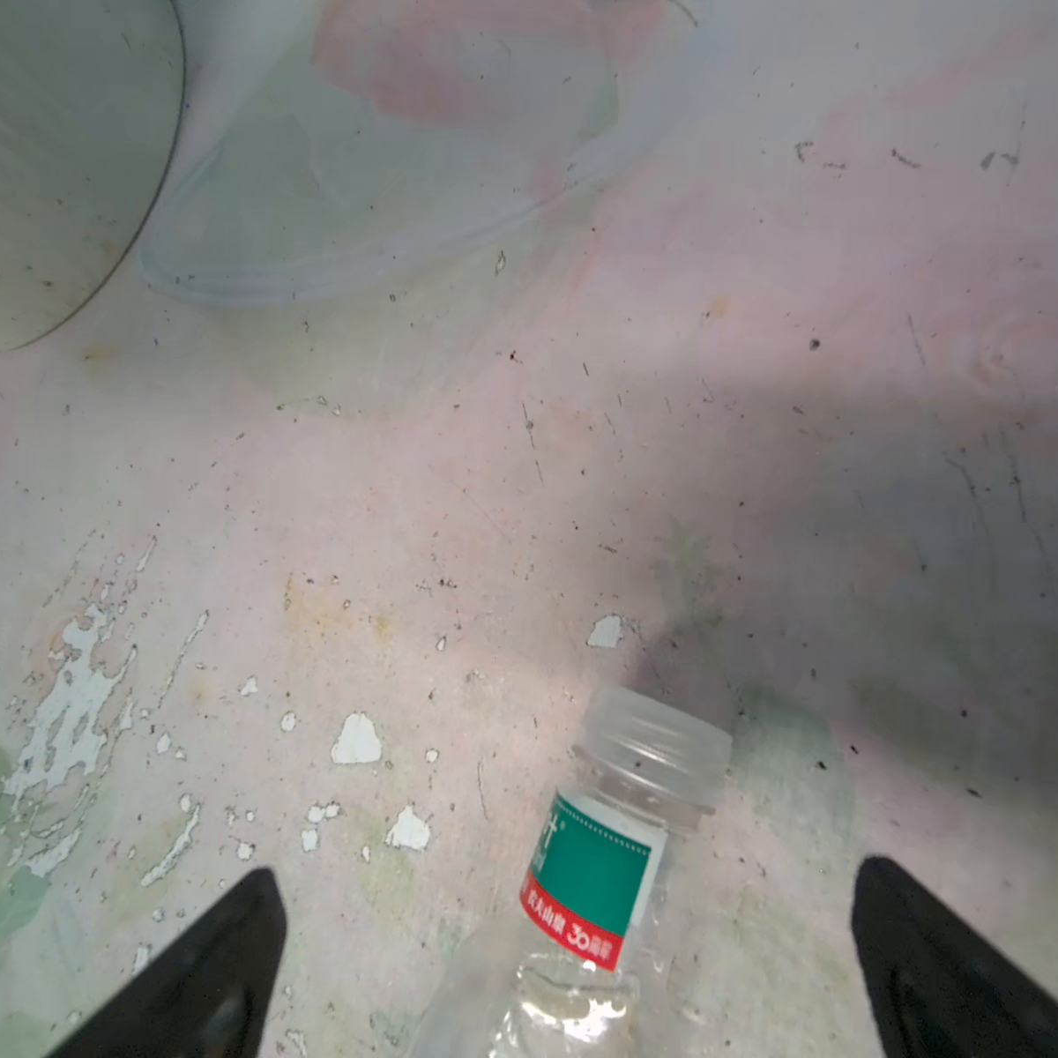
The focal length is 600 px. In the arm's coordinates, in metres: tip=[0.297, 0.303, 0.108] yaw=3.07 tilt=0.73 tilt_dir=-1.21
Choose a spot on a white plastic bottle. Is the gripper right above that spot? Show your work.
White plastic bottle: at (556, 979)
Where the gripper would land: (635, 818)
Gap right in the picture ≈ -0.036 m
Gap up in the picture ≈ -0.054 m
Picture right, in the arm's axes = (cos(yaw), sin(yaw)) = (cos(3.07), sin(3.07)) = (-0.997, 0.072)
Picture up, in the arm's axes = (-sin(yaw), cos(yaw)) = (-0.072, -0.997)
Move = gap right * picture right + gap up * picture up = -0.036 * (-0.997, 0.072) + (-0.054) * (-0.072, -0.997) = (0.040, 0.051) m
New position = tip + move = (0.297, 0.303) + (0.040, 0.051) = (0.337, 0.354) m
Length of the move = sqrt(0.040^2 + 0.051^2) = 0.065 m
Lined up (within 0.02 m)? 0.065 >= 0.02, so no
